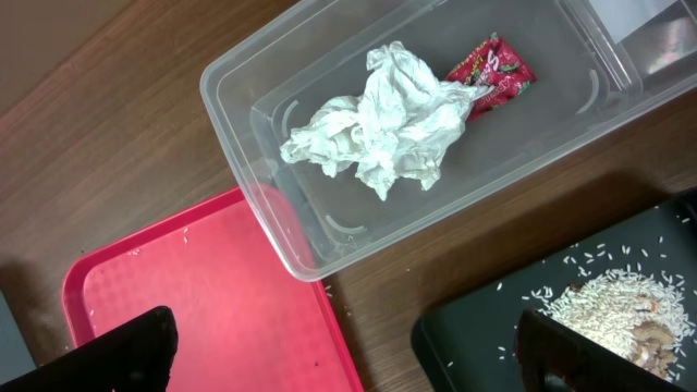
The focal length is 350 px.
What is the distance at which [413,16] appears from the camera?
337 millimetres

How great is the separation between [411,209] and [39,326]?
0.461 metres

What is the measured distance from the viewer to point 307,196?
355 mm

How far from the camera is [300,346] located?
35.5 centimetres

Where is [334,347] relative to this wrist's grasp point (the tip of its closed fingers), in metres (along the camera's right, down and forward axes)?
(-0.010, 0.117, 0.254)

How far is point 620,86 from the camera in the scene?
299 mm

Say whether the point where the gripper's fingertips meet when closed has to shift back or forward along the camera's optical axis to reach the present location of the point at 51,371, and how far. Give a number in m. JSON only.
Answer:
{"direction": "back", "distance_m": 0.035}

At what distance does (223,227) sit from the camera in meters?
0.374

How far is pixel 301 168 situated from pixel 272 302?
0.140 metres

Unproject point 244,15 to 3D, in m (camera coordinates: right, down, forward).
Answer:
(-0.109, -0.193, 0.379)

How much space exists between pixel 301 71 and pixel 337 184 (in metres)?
0.118

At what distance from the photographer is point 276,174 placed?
340mm

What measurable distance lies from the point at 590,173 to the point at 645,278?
0.321 ft

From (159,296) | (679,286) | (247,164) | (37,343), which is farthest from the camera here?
(37,343)

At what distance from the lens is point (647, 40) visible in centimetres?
26.0

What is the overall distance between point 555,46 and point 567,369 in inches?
12.82

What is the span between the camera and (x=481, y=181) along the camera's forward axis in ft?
1.061

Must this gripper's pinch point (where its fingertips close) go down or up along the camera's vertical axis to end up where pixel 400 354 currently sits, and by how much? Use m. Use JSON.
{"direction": "down", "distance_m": 0.118}

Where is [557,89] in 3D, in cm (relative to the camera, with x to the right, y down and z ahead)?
(18.9, -9.4, 31.2)

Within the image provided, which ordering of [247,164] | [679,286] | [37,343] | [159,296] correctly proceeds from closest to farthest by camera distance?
[247,164], [679,286], [159,296], [37,343]

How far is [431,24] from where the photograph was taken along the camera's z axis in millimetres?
335

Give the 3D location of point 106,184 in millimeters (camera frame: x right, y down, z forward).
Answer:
(-278, -12, 408)

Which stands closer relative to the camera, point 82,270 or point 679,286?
point 679,286

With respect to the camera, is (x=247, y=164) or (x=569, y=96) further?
(x=569, y=96)

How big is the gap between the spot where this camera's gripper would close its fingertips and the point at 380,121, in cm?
23.4

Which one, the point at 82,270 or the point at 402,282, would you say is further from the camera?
the point at 82,270

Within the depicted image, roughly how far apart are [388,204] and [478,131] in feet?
0.352
